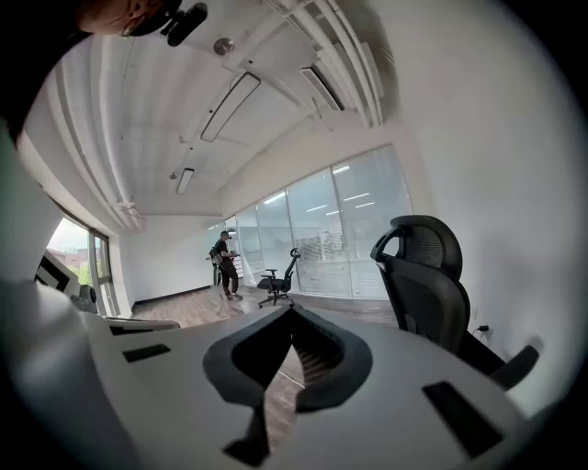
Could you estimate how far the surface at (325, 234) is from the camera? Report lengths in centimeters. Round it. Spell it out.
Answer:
Two hundred forty-eight centimetres
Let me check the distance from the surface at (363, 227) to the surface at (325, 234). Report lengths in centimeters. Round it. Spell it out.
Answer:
Sixty-eight centimetres
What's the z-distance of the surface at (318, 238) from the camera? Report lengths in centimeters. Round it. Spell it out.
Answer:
Two hundred fifty-eight centimetres
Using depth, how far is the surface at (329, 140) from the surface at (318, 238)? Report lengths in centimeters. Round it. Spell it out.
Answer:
One hundred eighty-six centimetres
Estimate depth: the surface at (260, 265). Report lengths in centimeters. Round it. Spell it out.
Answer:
Three hundred sixty-two centimetres
